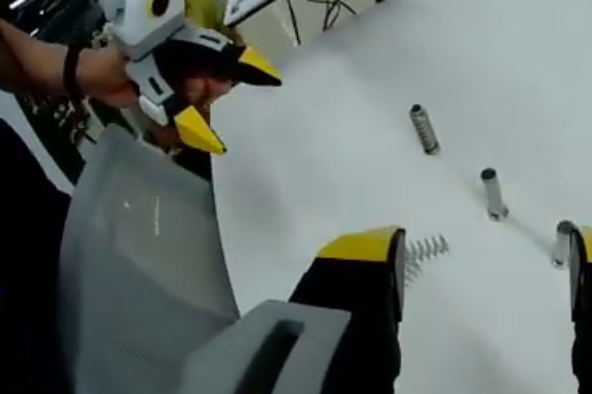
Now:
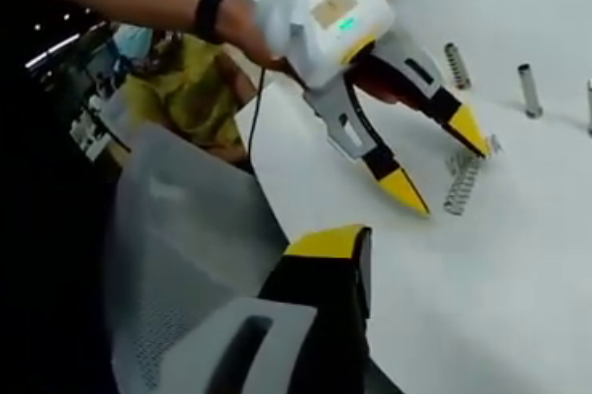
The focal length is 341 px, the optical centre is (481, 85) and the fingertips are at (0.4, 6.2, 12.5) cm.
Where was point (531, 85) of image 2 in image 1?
[496, 191]
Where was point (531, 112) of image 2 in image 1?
[495, 213]
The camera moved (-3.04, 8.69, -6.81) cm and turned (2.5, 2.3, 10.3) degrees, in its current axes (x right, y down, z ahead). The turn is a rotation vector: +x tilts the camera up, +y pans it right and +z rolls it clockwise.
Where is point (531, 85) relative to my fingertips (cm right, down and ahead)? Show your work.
Match in image 1: (496, 191)
Lens distortion: small
Without the rotation = (496, 191) rotated by (-2.5, -2.3, -10.3) degrees = (503, 204)
Parallax in y = 204 - 85 = 119 px
Pixels from centre = 204 - 85 = 119 px
Depth = (focal length * move down - pixels from centre * move ahead) / parallax = (341 * 8.69 - 119 * (-6.81)) / 119 = (2963.29 - (-810.39)) / 119 = 3773.68 / 119 = 31.7 cm
Right of the camera = (x - centre x) * depth / focal length = (531 - 481) * 31.7 / 341 = 4.6 cm
Down from the camera = (y - centre y) * depth / focal length = (85 - 85) * 31.7 / 341 = 0.0 cm
From the fingertips = (right, down, depth) - fingertips = (4.6, 0.0, 31.7) - (0.4, 6.2, 12.5) = (4.2, -6.2, 19.2) cm
Would closing now pinch that exact spot? no
